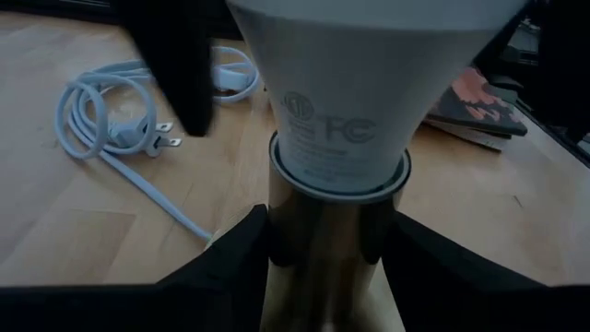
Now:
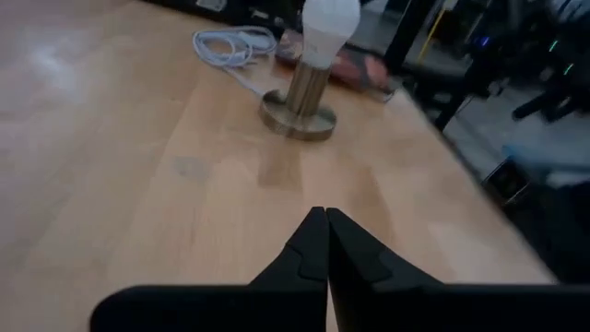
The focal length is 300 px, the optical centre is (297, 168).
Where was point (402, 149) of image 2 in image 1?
out of view
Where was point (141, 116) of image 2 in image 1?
out of view
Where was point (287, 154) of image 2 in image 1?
out of view
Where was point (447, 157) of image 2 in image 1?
out of view
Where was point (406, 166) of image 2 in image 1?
out of view
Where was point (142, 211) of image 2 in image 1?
out of view
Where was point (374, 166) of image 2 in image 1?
out of view
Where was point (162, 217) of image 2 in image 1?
out of view
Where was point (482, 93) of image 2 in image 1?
out of view
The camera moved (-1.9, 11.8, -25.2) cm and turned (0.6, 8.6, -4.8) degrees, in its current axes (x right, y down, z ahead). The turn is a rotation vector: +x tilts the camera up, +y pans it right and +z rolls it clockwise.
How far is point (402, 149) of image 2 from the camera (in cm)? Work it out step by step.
In image 1: out of view, so can't triangulate
Estimated depth ≈ 40.5 cm
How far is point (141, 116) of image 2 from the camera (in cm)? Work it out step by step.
In image 1: out of view, so can't triangulate
Estimated depth ≈ 29.6 cm
